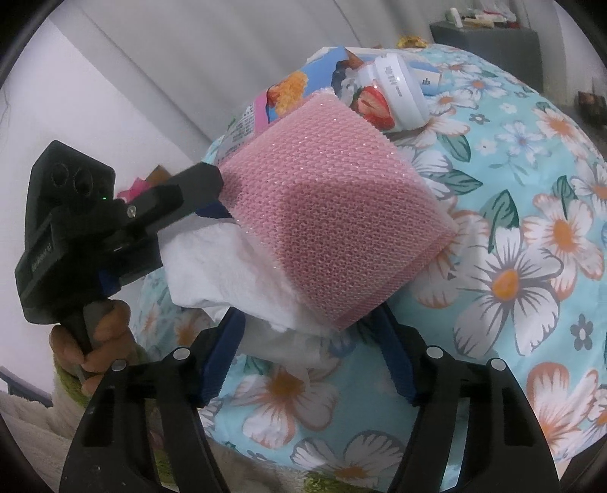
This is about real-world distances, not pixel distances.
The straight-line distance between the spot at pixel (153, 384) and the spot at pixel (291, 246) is 8.0 centimeters.
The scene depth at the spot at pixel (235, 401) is 13.9 centimeters.
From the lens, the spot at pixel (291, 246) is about 10.0 centimeters away.
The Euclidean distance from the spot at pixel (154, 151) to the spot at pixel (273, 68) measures 78.2 centimeters.
